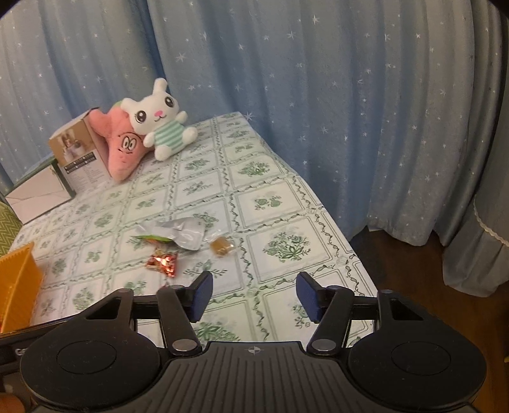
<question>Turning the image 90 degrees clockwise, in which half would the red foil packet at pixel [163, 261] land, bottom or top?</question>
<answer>top</answer>
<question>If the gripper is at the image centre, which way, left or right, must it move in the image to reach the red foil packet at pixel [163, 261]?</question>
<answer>left</answer>
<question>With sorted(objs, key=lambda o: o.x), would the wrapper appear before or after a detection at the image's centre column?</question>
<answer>before</answer>
